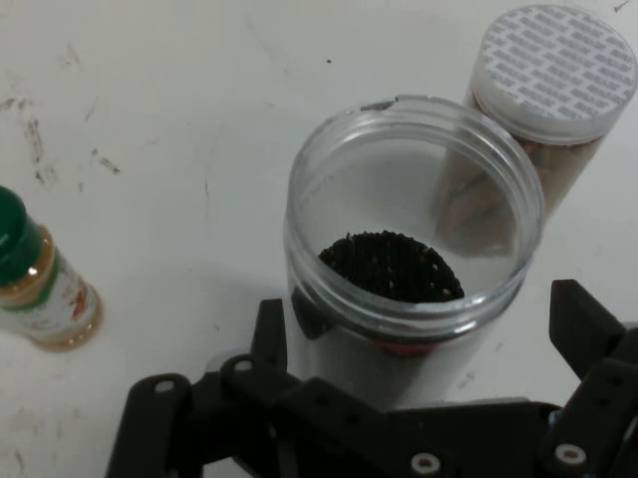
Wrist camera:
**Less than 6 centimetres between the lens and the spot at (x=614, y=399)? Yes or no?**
No.

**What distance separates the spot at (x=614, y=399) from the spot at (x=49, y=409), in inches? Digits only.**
10.4

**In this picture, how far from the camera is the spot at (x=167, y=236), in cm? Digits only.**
33.9

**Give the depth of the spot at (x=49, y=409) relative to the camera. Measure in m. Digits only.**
0.293

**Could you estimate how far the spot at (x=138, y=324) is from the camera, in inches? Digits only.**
12.4

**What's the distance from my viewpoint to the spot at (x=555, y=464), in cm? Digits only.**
9.2

